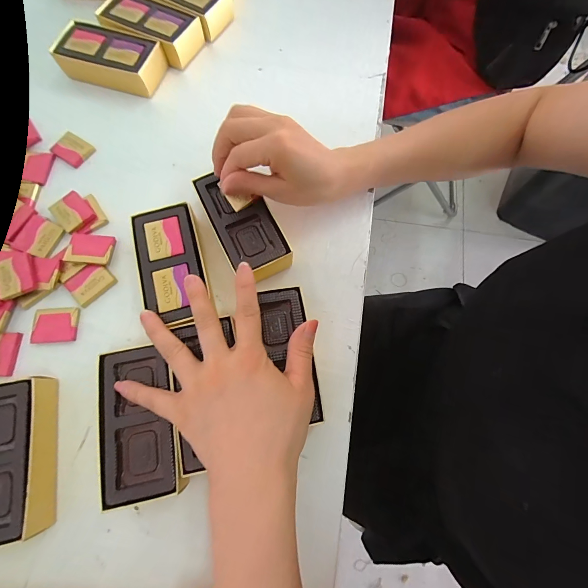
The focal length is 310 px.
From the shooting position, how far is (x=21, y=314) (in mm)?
289

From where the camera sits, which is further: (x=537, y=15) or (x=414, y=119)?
(x=414, y=119)

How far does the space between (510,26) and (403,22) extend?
20.3 centimetres

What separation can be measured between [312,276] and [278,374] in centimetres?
11.5

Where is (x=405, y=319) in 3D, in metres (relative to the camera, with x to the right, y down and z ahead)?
(0.163, 0.037, 0.448)

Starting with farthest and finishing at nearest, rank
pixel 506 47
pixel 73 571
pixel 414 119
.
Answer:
pixel 414 119, pixel 506 47, pixel 73 571

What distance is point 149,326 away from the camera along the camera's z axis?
248 mm

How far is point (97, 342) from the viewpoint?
11.14 inches

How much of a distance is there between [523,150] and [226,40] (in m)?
0.375

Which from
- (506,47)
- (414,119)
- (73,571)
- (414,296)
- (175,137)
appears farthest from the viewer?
(414,119)

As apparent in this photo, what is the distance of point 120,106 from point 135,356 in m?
0.309

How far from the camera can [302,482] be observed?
0.838ft

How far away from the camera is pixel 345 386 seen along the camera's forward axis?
0.273 meters

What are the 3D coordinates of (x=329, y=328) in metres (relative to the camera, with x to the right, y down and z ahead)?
(0.034, 0.033, 0.290)

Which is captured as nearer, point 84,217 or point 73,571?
point 73,571

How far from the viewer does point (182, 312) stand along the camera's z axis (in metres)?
0.263

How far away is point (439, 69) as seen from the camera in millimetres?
628

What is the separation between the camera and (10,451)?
0.770ft

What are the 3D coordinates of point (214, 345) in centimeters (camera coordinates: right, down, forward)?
(-6.0, 3.9, 23.1)

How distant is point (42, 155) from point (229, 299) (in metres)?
0.272

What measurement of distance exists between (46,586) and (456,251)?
121.9 centimetres

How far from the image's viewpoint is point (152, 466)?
233 millimetres

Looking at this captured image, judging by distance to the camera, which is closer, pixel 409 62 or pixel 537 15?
pixel 537 15
